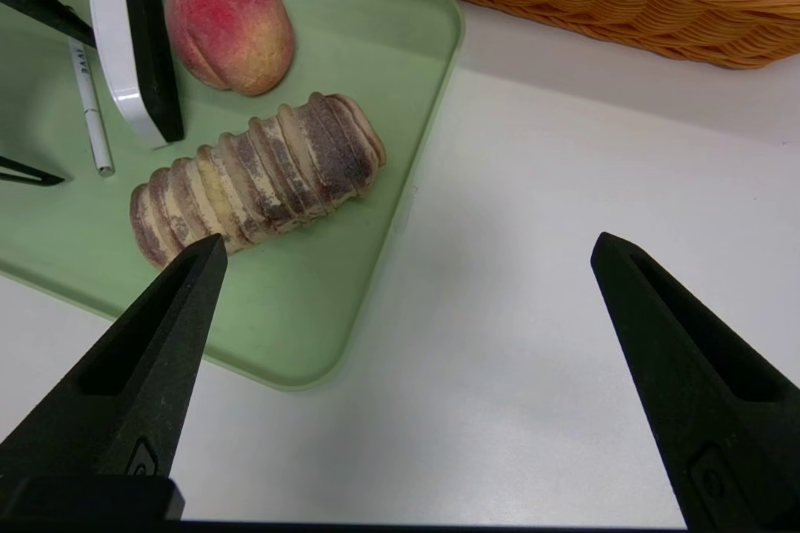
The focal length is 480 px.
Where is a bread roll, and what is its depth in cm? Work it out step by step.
Pixel: (258, 174)
Edges: (132, 236), (375, 130)
Size in pixels = sqrt((375 - 132)^2 + (236 - 130)^2) = 265 px
Physical size: about 15.1 cm
Depth = focal length * physical size / size in pixels = 480 * 15.1 / 265 = 27.4 cm
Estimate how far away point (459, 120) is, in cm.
29.9
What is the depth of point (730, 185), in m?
0.271
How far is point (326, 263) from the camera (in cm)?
29.1
